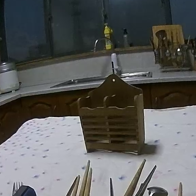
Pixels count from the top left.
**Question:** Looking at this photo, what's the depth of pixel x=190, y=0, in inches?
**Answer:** 75.2 in

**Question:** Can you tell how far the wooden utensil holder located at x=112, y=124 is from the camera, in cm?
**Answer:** 49.3 cm

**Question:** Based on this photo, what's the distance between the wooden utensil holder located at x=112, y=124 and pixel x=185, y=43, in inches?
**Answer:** 62.4 in

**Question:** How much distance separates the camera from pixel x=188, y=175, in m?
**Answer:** 0.353 m

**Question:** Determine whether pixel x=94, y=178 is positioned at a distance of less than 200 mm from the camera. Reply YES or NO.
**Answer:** NO

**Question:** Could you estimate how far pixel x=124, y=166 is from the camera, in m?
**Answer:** 0.432 m

